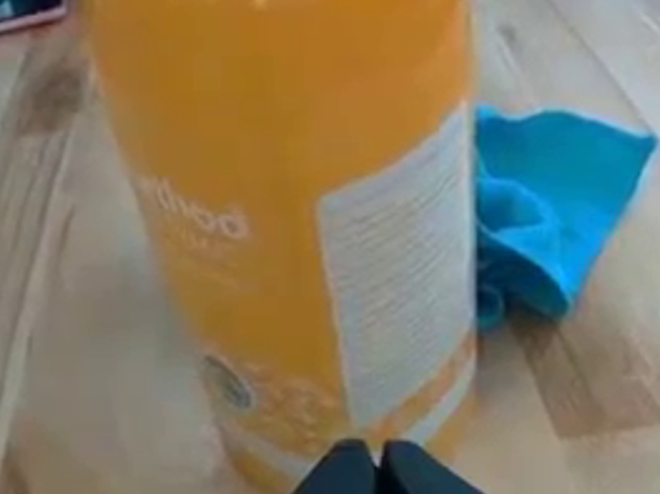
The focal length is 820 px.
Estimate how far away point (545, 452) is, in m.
0.26
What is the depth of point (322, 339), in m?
0.20
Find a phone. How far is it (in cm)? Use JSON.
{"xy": [26, 8], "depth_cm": 57.4}
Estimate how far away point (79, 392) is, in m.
0.31
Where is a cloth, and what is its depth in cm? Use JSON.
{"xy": [560, 166], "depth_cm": 33.6}
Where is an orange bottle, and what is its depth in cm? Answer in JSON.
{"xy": [277, 3], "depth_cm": 14.5}
